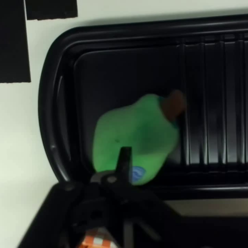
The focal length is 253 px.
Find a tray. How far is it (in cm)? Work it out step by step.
Position in the image: (135, 71)
Endpoints: (186, 19), (200, 198)
Size in the image = √((200 − 186)² + (198 − 19)²) = 180 px
Actual size ≈ 15.3 cm
Depth = focal length × actual size / size in the image = 253 × 15.3 / 180 = 21.5 cm
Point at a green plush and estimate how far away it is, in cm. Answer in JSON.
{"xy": [135, 134], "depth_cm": 20.3}
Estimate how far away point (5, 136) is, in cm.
26.2
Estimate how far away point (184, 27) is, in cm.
20.2
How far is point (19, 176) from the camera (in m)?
0.266
